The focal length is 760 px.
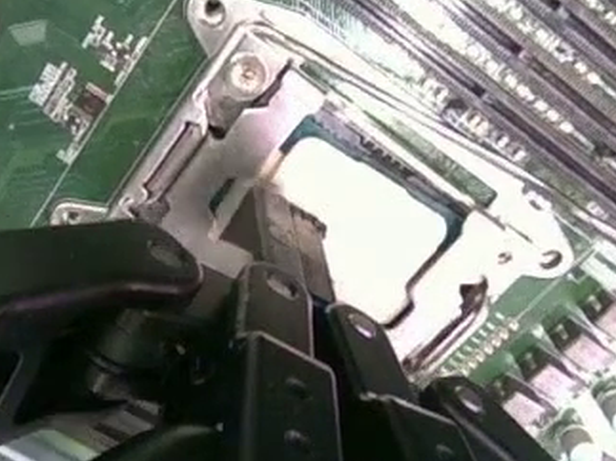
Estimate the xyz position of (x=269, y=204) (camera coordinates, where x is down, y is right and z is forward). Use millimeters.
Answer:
(-5, -8, 155)

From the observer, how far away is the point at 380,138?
16.0 centimetres

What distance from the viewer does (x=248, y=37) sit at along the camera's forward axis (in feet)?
0.49

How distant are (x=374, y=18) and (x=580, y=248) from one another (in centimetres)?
7.4

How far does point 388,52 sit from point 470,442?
0.08 meters

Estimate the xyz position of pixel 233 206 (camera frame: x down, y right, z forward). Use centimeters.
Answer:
(-0.5, -1.6, 16.1)

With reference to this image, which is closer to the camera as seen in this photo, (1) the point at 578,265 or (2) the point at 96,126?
(2) the point at 96,126

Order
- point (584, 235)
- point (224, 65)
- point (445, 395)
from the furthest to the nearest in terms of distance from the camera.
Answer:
point (584, 235), point (224, 65), point (445, 395)

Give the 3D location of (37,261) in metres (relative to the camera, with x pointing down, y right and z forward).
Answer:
(0.004, -0.035, 0.095)

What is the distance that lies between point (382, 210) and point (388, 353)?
0.147 ft

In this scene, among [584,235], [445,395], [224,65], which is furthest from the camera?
[584,235]

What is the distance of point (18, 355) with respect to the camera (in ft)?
0.30

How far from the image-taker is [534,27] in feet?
0.51

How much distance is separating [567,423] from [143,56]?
0.14 metres

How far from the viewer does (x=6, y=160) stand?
0.530 feet

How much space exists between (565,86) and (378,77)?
0.04 m

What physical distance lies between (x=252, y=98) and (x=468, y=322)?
0.239ft

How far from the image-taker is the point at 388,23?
15.4 cm

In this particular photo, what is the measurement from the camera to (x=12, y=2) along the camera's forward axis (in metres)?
0.15

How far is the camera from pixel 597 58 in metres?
0.16

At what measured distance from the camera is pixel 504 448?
11.5 centimetres

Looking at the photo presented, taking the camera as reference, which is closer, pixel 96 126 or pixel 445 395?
pixel 445 395

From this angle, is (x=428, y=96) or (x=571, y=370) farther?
(x=571, y=370)
